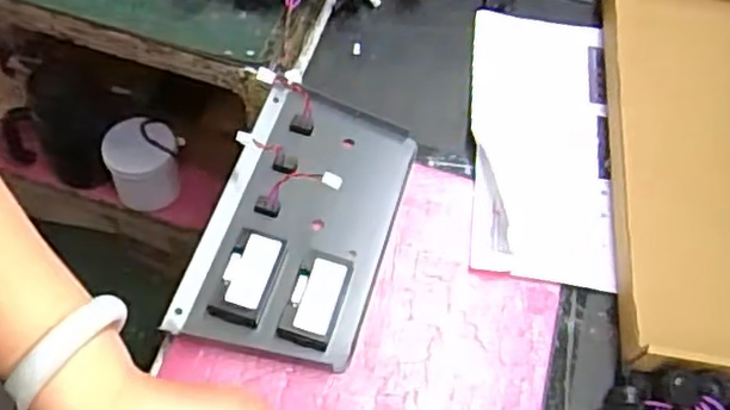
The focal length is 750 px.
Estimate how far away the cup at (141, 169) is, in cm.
107.0
